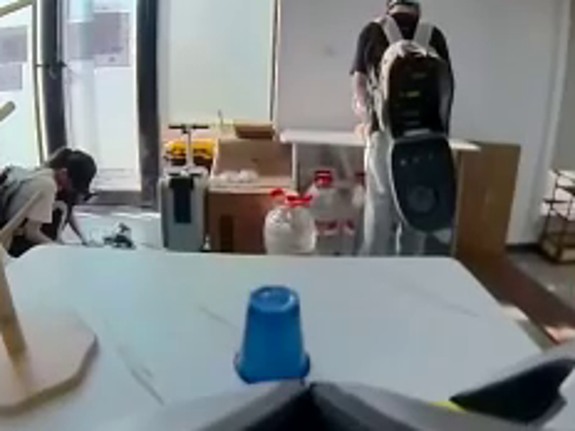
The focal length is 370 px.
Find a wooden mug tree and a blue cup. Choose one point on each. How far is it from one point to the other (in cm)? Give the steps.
Wooden mug tree: at (6, 355), depth ≈ 28.6 cm
Blue cup: at (276, 335), depth ≈ 30.6 cm
Offset across the image ≈ 26.1 cm
Depth offset = 30.6 − 28.6 = 2.0 cm
Distance = √(offset across the image² + depth offset²) = √(26.1² + 2.0²) = 26.2 cm
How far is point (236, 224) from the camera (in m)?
1.963
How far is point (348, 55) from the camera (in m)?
2.465
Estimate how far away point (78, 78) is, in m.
2.530
